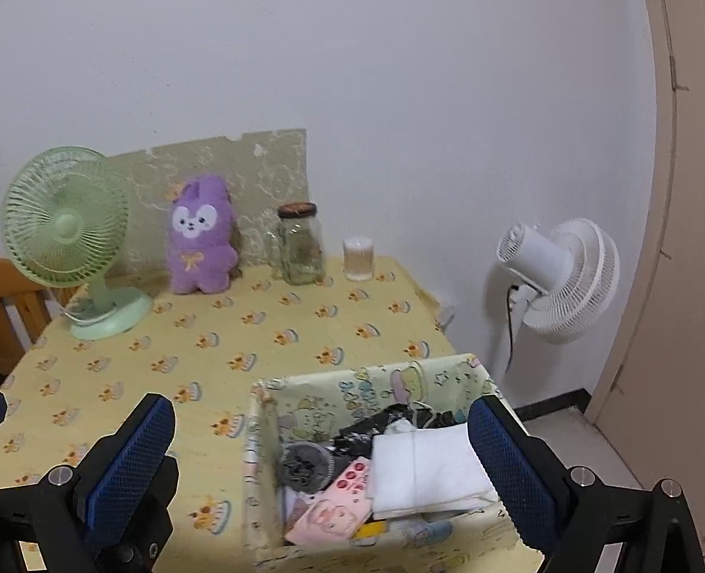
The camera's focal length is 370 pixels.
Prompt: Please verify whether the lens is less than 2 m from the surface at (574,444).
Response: Yes

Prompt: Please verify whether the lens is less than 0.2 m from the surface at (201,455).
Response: No

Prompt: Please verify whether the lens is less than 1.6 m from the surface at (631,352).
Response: Yes

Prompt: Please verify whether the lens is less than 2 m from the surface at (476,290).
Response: Yes

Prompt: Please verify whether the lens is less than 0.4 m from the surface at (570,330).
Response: No

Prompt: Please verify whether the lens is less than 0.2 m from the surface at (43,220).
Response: No

